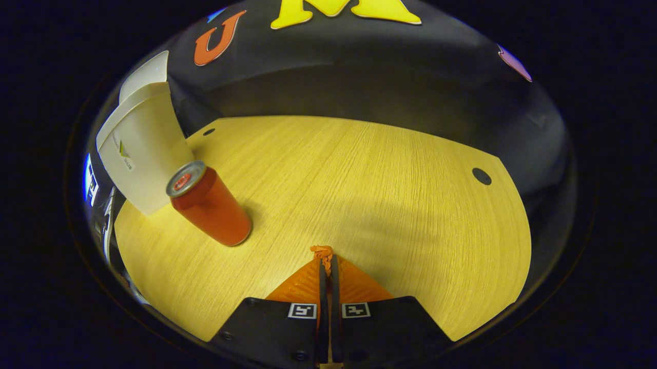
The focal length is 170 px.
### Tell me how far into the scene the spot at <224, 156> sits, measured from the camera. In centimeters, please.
32.5 centimeters

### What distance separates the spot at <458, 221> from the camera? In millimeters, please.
178 millimeters

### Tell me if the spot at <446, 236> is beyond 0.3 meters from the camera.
no

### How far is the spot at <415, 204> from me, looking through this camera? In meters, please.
0.209 meters

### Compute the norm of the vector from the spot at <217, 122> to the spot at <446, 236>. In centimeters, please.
81.7 centimeters

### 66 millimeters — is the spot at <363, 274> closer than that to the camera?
no

